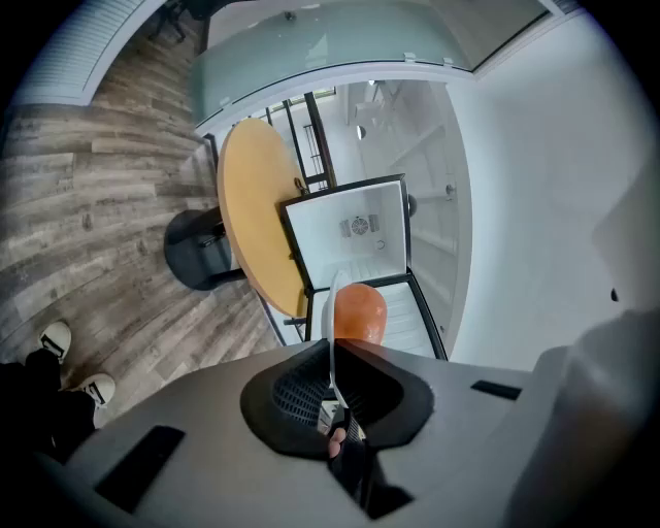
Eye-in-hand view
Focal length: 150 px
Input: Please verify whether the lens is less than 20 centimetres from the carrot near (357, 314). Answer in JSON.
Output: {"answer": true}
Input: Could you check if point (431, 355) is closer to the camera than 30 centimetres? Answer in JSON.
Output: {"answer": false}
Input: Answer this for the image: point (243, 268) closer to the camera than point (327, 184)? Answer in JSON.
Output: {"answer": true}
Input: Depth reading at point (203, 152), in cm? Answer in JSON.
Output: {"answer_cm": 88.3}
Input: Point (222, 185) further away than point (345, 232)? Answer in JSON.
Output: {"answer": false}
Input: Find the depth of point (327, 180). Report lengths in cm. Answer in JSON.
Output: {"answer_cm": 114.1}
